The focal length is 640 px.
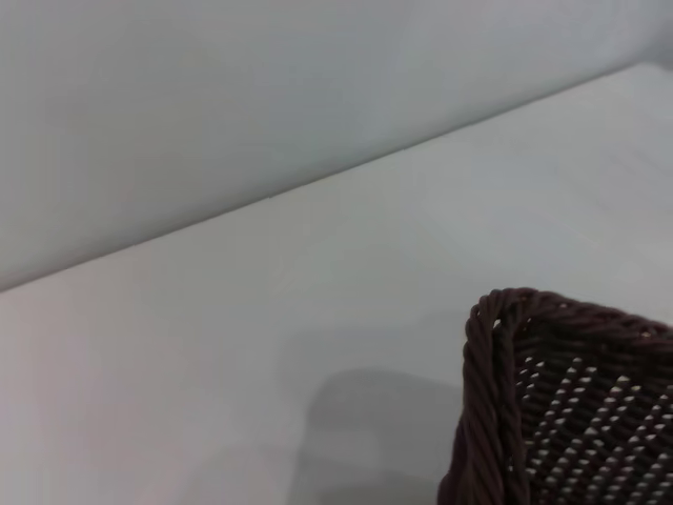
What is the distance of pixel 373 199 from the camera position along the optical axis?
1.394 feet

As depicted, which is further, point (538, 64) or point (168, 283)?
point (538, 64)

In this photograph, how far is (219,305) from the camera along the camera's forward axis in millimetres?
351

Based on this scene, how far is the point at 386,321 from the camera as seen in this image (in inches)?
13.91

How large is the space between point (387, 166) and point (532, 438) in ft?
0.739

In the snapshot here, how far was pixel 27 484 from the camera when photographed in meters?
0.272

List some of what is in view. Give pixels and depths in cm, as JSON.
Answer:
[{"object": "table", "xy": [210, 347], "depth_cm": 33.1}]

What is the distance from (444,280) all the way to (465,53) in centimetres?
17.0

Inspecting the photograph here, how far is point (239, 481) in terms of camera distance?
282mm

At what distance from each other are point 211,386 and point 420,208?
7.32 inches

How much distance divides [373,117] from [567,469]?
0.248 metres

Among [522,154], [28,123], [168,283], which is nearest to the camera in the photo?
[28,123]

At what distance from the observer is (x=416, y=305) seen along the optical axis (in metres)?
0.363

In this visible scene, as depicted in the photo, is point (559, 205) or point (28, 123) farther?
point (559, 205)

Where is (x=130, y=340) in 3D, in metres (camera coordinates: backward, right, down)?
(-0.326, -0.100, 0.043)

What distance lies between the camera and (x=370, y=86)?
0.403 m

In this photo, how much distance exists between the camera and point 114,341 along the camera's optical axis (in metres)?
0.323

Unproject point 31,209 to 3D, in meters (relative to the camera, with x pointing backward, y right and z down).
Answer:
(-0.305, -0.141, -0.021)
